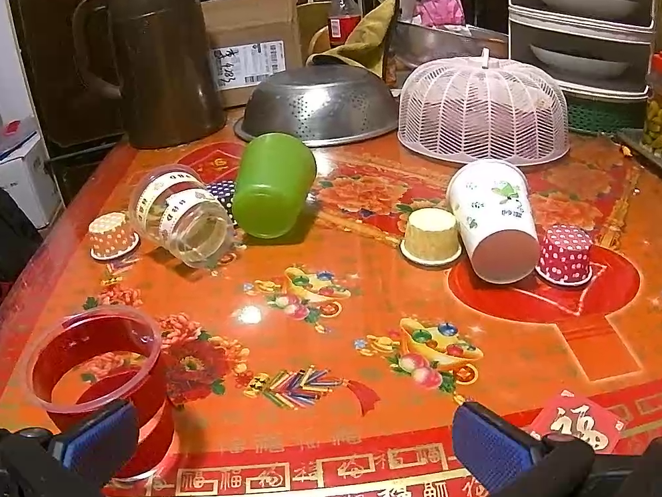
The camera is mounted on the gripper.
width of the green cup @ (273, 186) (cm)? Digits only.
6.5
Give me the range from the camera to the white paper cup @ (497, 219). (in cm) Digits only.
32.1
